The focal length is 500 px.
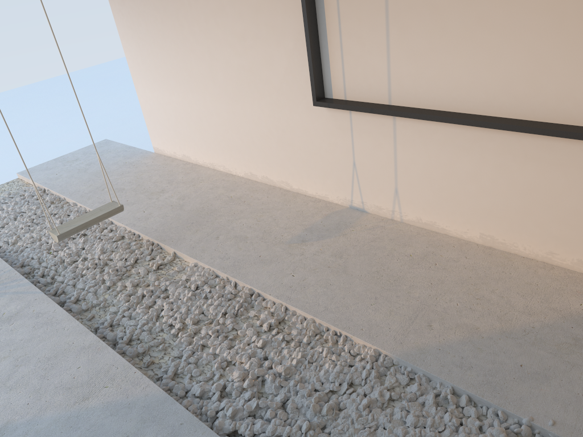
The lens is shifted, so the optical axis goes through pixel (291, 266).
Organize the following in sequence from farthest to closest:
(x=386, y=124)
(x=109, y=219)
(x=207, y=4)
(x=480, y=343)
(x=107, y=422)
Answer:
(x=109, y=219) → (x=207, y=4) → (x=386, y=124) → (x=480, y=343) → (x=107, y=422)

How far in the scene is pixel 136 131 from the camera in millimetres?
8525

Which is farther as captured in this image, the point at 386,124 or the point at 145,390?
the point at 386,124

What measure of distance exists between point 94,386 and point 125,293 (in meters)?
0.94

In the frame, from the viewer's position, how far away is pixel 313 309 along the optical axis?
2.72m

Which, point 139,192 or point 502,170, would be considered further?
point 139,192

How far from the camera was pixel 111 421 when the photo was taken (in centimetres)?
218

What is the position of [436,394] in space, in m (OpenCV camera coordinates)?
(0.63, 0.55, 2.18)

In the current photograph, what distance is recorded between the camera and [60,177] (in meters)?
5.04

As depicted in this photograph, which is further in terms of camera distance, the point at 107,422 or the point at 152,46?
the point at 152,46

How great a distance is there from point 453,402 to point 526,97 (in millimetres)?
1481

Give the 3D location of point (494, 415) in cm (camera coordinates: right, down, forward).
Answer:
(82, 61, 204)

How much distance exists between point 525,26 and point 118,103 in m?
9.64

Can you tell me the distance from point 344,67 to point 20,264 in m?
2.67

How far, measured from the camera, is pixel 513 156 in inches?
103

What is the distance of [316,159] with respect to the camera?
3639 mm

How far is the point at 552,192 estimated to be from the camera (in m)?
2.56

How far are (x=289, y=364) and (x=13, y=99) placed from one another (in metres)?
12.8

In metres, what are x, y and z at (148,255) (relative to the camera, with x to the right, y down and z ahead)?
(-1.01, -0.08, 3.56)

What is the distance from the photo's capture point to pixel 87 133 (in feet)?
29.0

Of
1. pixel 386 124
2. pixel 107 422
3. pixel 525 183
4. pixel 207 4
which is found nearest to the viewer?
pixel 107 422

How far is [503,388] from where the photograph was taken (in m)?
2.10

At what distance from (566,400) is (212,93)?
336 cm
